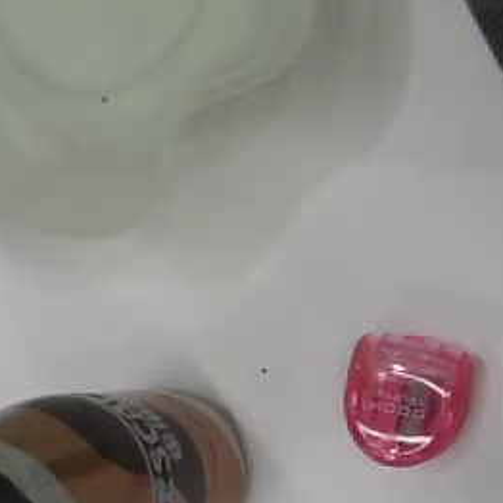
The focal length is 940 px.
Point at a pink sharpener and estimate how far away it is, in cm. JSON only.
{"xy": [411, 400], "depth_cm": 28.0}
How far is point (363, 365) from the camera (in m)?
0.288
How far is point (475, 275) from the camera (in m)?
0.294
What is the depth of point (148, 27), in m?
0.334
